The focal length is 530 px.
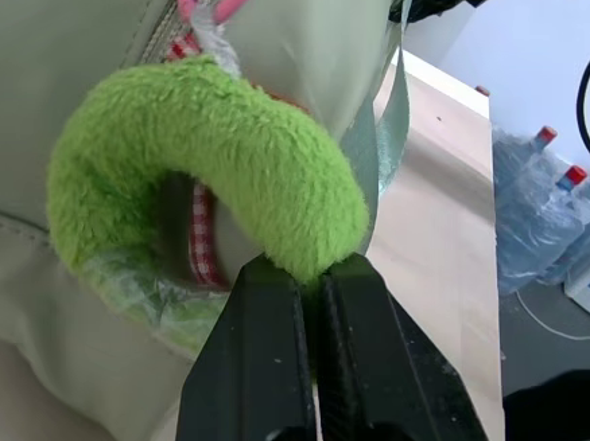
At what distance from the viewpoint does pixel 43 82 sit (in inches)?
4.35

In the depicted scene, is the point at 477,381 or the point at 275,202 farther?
the point at 477,381

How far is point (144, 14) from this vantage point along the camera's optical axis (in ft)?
0.327

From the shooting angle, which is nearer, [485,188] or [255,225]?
[255,225]

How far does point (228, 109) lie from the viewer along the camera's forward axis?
0.080 metres

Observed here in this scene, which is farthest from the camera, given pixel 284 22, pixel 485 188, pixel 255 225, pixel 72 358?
pixel 485 188

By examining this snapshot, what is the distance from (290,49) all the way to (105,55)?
38mm

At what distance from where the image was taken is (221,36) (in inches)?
3.76

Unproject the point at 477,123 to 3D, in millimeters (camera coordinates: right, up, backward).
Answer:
(211, 113, -627)

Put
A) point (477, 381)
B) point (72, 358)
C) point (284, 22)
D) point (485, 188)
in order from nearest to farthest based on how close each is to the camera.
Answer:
1. point (284, 22)
2. point (72, 358)
3. point (477, 381)
4. point (485, 188)

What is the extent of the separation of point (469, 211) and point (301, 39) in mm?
355

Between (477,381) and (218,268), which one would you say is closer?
(218,268)

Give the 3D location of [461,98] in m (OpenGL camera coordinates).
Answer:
(0.206, 0.151, -0.671)

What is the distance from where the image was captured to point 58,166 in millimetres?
90

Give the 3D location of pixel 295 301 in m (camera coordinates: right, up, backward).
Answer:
(0.000, -0.011, -0.072)

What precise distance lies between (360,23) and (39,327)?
0.359 ft

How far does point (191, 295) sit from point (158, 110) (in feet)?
0.113

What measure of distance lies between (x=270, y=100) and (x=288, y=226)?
21mm

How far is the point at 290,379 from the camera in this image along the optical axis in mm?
61

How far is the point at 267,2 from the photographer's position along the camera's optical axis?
0.104 meters

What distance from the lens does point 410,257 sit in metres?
0.338

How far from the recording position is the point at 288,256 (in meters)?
0.079
